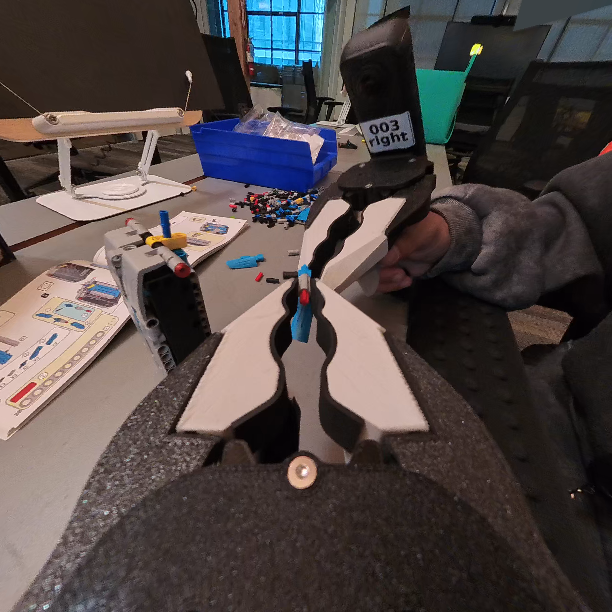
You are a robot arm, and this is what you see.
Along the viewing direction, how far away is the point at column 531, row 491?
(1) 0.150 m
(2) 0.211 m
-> (1) 0.150 m
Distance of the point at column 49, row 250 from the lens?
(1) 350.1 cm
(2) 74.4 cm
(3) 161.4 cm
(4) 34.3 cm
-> (4) 34.3 cm
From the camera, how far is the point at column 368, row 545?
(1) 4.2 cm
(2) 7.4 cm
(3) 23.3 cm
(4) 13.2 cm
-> (1) 4.2 cm
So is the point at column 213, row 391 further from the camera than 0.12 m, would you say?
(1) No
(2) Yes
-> (1) No
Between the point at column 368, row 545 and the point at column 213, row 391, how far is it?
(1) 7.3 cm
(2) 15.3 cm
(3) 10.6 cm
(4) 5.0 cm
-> (4) 5.0 cm
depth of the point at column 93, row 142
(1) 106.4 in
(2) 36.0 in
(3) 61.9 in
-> (1) 106.4 in
